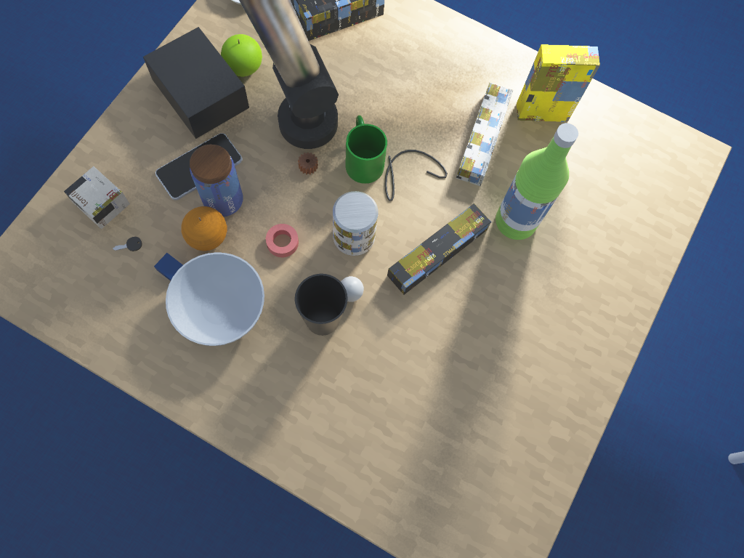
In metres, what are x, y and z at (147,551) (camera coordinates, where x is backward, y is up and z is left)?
(-1.768, -0.680, 0.560)

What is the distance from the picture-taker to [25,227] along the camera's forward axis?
122.5 cm

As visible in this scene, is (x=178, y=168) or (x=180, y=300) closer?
(x=180, y=300)

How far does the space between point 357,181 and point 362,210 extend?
0.498 feet

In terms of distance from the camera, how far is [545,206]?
1.13 meters

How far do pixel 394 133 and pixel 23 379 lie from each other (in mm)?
1252

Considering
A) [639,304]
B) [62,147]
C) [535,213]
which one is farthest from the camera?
[62,147]

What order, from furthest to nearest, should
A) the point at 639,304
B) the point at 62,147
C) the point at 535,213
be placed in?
the point at 62,147, the point at 639,304, the point at 535,213

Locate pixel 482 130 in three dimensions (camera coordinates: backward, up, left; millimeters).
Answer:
(-1286, 270, -200)

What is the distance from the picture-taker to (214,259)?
46.50 inches

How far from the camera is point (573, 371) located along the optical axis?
3.890 feet

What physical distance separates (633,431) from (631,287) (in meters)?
0.83

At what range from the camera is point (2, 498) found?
1.79 metres

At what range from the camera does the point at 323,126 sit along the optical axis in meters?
1.28

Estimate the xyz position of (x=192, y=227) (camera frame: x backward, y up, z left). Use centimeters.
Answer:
(-116.8, 8.4, 29.7)

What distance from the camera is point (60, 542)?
1766mm

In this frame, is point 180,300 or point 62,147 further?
point 62,147

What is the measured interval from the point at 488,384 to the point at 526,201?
12.05 inches

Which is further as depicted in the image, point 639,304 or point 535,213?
point 639,304

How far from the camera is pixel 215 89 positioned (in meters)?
1.25

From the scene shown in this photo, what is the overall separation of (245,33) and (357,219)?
1.654ft

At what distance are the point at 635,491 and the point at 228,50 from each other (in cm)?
148.7

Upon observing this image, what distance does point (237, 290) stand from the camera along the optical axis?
3.937ft
